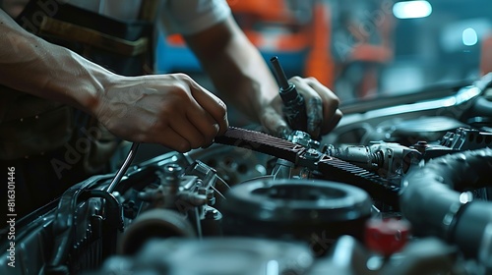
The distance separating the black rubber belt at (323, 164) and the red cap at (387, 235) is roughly 24 cm.
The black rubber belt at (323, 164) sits 91 cm from the camera.
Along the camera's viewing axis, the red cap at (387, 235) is 68 cm out.
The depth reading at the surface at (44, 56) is 100 cm.
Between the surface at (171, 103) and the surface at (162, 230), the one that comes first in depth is the surface at (162, 230).
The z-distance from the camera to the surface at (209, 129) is 98 cm.
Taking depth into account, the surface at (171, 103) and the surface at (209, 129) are 6 cm apart.
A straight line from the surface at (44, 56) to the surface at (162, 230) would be 37 cm long.
